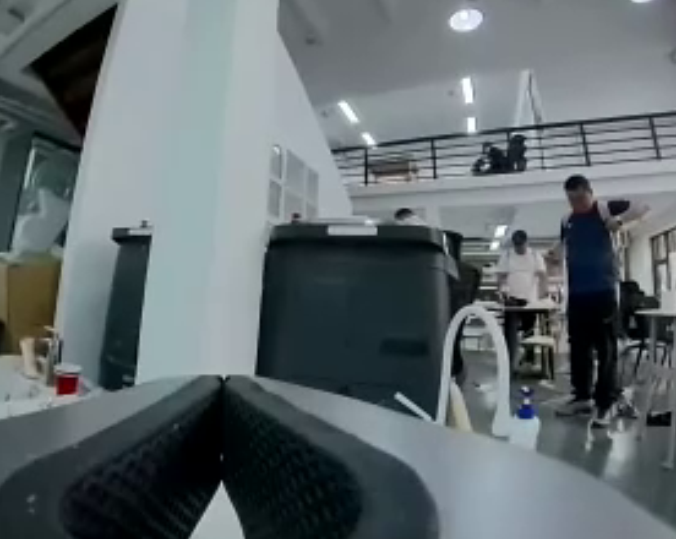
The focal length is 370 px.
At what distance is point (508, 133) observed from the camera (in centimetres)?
601.5

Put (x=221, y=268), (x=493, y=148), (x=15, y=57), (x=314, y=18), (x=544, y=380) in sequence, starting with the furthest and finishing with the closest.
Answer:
(x=493, y=148) > (x=314, y=18) > (x=544, y=380) > (x=15, y=57) > (x=221, y=268)

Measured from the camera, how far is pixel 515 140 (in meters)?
5.92

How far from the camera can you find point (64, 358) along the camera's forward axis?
4.301ft

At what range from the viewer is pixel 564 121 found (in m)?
5.57

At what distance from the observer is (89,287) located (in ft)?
4.65

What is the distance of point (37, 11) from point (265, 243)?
2356 mm

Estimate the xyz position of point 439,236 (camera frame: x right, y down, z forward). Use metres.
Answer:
(0.280, -0.086, 1.049)

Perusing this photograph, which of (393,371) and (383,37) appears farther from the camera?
(383,37)

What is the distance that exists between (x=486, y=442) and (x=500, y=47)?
6.79 meters

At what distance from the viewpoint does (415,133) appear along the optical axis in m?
6.45

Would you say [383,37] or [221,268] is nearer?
[221,268]

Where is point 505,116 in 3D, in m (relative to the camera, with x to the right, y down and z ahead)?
(2.991, -2.475, 6.112)

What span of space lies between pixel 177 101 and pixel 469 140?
20.050 feet

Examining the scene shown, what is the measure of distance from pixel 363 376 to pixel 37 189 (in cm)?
229.5

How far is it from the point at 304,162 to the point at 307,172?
0.10 metres

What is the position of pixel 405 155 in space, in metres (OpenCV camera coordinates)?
(1.205, -1.902, 6.323)

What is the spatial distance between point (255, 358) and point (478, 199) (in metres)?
5.57

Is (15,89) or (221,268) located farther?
(15,89)

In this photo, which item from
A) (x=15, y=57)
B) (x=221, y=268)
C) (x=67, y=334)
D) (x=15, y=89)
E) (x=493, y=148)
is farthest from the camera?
(x=493, y=148)

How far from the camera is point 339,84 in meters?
6.10

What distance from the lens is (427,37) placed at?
554.4 cm

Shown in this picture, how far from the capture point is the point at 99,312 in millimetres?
1466
